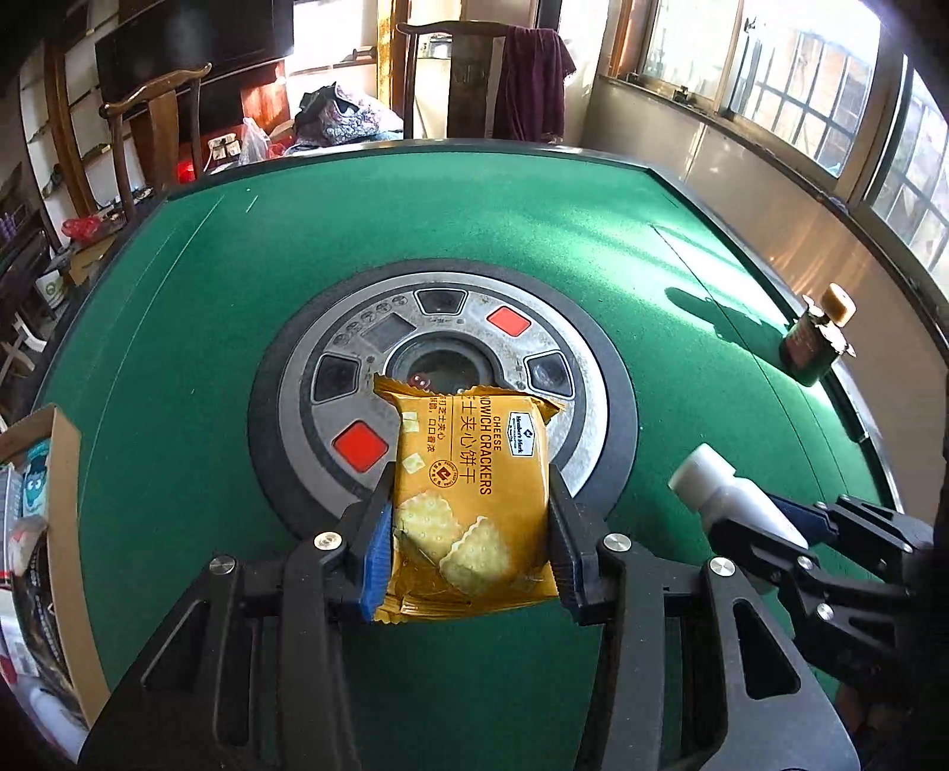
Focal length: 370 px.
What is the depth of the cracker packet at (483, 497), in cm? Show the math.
Actual span ~ 4.4 cm
Endpoints: (392, 498), (547, 497)
Apparent span = sqrt((547 - 392)**2 + (498 - 497)**2) = 155 px
Depth = focal length * actual span / apparent span = 370 * 4.4 / 155 = 10.5 cm
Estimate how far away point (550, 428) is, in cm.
19.4
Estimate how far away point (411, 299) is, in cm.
24.6
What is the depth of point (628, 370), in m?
0.225
